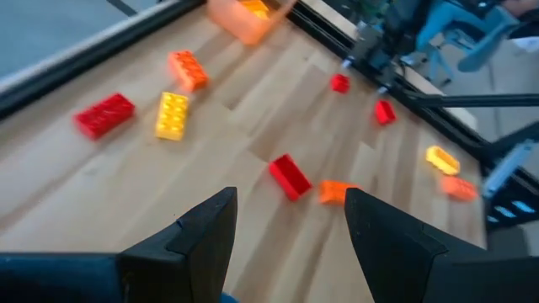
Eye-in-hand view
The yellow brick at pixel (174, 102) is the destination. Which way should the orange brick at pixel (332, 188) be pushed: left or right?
Left

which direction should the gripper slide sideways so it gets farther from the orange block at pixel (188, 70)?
Right

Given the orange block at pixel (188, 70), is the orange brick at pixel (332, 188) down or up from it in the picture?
Down

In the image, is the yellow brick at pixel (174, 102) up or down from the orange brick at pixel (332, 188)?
Up

